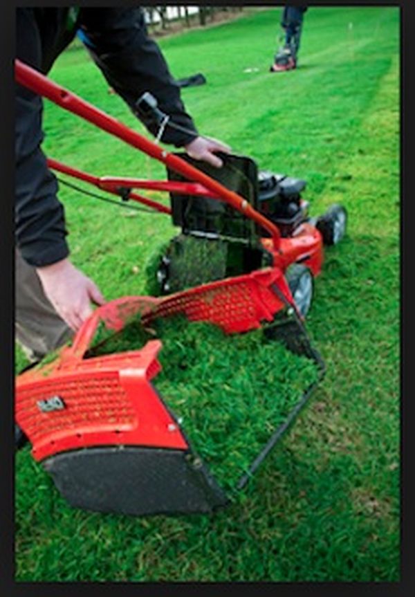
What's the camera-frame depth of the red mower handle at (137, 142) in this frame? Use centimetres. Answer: 176.8
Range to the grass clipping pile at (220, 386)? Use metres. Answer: 1.946
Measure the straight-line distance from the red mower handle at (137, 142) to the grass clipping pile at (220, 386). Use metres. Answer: 0.488
